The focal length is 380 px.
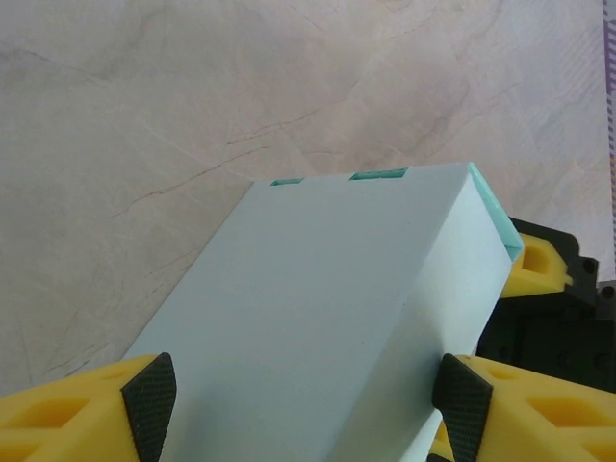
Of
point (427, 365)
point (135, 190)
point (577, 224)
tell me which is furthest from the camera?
point (577, 224)

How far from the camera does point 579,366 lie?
5.82 inches

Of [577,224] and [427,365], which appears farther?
[577,224]

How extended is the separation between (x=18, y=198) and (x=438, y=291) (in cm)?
12.9

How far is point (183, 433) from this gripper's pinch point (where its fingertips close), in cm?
3.6

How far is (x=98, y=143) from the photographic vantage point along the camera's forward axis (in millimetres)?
132

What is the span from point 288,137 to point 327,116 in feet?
0.09

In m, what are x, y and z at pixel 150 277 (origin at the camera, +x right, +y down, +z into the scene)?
(-0.058, 0.017, 0.145)

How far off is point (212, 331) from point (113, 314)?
4.6 cm

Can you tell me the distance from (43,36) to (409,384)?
151 millimetres

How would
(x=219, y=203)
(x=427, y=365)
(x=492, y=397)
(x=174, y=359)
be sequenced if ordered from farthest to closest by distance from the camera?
(x=219, y=203)
(x=174, y=359)
(x=427, y=365)
(x=492, y=397)

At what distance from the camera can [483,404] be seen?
72 millimetres

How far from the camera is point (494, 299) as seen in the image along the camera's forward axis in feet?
0.36

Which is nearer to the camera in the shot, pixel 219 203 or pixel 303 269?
pixel 303 269

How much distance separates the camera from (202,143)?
0.507 feet

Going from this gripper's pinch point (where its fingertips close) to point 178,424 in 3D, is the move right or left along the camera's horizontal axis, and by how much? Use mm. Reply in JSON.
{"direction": "left", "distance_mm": 33}

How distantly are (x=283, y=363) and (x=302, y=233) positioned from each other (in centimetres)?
4.4

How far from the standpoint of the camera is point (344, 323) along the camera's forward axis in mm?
89

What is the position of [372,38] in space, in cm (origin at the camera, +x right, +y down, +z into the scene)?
(3.9, -10.8, 21.0)

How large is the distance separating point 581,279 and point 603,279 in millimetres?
437

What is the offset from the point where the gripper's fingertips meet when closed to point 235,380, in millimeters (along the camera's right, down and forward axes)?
(-18, 3, 4)

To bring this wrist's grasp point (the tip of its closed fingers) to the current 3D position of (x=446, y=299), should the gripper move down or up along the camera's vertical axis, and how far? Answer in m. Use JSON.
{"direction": "up", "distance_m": 0.018}

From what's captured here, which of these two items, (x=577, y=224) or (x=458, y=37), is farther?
(x=577, y=224)

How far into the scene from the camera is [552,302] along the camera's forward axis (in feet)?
0.50

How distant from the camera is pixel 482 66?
28.2 cm

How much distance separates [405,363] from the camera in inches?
3.38

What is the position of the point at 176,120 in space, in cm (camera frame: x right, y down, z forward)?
(-4.9, -4.4, 14.8)
